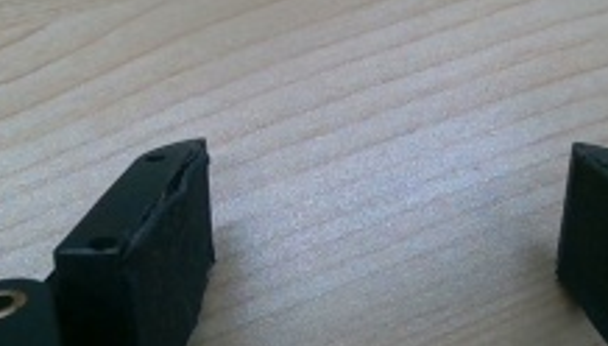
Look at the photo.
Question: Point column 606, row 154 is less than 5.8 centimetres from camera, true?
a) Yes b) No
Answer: b

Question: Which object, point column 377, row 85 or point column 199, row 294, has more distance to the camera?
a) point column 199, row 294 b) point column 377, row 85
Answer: b

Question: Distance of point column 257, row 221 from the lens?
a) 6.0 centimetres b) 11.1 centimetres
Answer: b

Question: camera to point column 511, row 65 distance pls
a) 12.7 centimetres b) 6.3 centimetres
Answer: a

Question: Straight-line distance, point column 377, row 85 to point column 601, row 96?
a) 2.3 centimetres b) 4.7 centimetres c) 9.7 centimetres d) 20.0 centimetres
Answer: b

